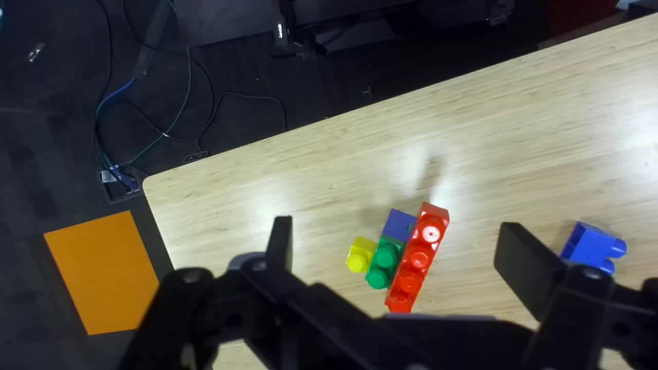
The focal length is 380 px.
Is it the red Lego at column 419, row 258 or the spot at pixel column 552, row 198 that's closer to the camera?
red Lego at column 419, row 258
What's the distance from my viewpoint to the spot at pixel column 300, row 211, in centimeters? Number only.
63.6
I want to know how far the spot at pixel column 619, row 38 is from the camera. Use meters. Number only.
0.460
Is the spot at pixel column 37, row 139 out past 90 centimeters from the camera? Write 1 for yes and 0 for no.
1
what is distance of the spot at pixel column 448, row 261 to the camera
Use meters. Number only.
0.593
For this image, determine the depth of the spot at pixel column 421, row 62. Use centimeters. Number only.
133.1
